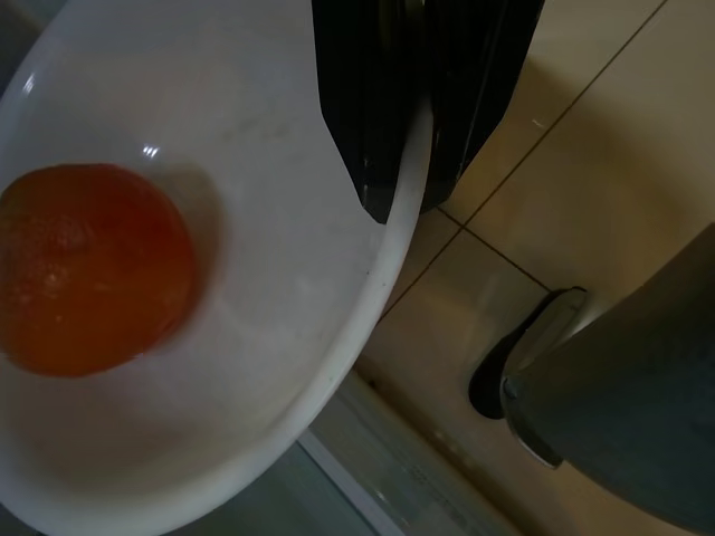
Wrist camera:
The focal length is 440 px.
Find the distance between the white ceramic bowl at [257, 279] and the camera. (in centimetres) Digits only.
13.9
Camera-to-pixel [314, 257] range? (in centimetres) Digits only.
12.6
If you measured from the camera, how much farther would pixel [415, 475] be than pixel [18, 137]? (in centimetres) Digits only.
35.5
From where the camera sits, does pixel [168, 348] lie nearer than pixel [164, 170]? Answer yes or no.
Yes.
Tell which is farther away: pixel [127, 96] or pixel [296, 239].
pixel [127, 96]
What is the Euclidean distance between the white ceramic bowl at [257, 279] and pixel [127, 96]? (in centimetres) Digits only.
9.9
